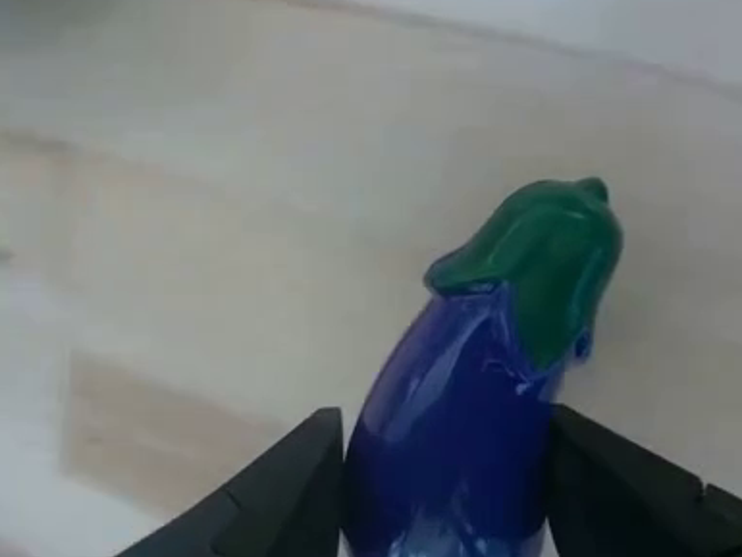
Q: to point at the purple eggplant at (467,424) how must the gripper move in left right and up down
Measure in metres. Number only. Positive means right and down.
A: (0.002, -0.011)
Q: So is the green cap at (536,261) left of the fingers, or right of them?
A: right
Q: From the camera, how far is the purple eggplant at (467,424), in metres? Number only.
A: 0.089
Q: For this image, determine the depth of the green cap at (536,261). Measure in metres. Number only.
A: 0.086
